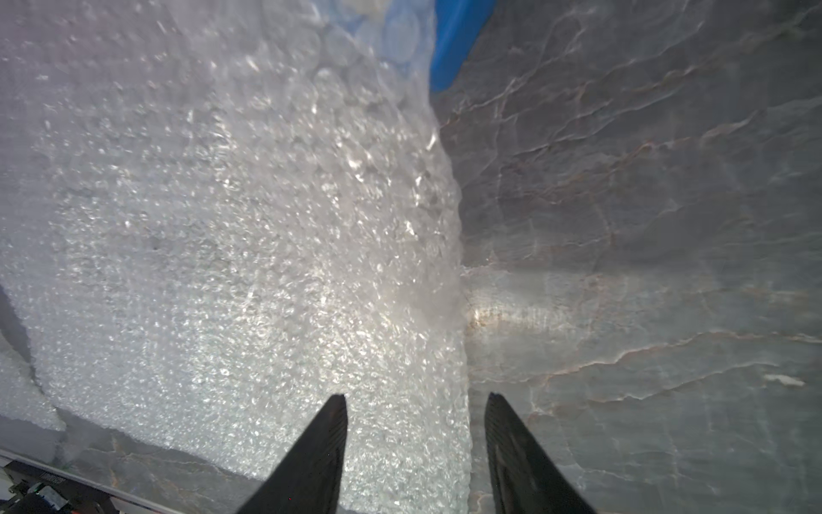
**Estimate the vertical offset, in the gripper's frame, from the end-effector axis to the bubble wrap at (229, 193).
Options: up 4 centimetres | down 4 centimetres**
up 4 centimetres

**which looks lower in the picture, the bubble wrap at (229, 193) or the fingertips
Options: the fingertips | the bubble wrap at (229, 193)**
the fingertips

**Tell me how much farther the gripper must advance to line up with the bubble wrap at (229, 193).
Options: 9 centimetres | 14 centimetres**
9 centimetres

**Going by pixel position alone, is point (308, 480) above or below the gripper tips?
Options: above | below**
below

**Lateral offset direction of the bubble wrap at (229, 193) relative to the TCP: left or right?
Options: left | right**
left

